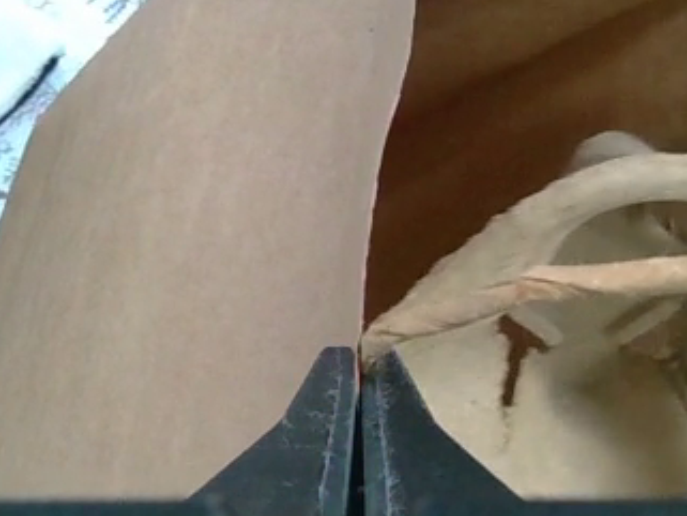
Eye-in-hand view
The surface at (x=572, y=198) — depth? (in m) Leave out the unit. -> 0.161
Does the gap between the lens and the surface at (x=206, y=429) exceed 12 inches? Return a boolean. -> false
